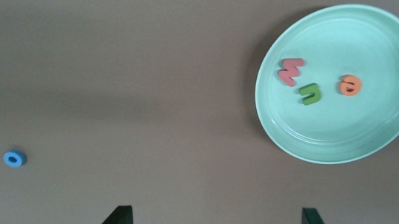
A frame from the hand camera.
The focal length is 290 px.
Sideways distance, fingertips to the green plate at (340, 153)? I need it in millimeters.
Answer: Right: 148 mm
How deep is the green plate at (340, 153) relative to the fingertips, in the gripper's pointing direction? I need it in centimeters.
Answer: Roughly 21.3 cm
